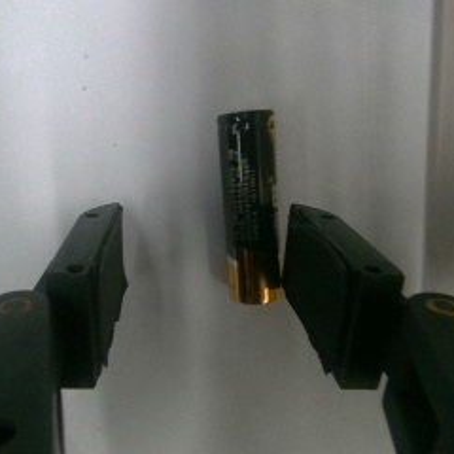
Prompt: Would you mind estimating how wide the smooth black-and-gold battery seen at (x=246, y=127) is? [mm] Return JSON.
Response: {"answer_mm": 13}

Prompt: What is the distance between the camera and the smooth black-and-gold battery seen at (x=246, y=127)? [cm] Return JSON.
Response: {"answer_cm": 9.8}

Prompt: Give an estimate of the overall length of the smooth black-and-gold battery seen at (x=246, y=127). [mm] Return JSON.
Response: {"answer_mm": 48}

